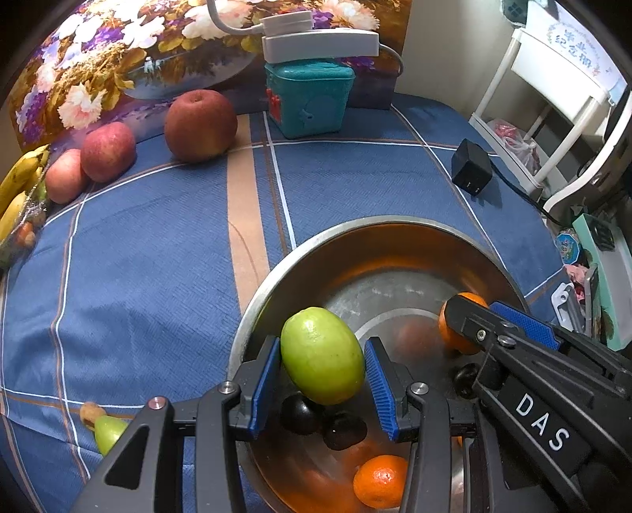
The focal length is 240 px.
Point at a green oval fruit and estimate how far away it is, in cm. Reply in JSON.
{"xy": [321, 353], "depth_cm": 9.9}
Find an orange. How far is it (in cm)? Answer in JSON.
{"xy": [380, 480], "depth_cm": 9.4}
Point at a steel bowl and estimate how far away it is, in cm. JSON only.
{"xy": [385, 273], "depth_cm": 17.3}
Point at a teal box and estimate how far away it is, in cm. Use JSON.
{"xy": [308, 93], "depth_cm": 18.0}
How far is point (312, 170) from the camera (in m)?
0.206
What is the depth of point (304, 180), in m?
0.199
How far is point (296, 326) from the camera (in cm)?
10.7
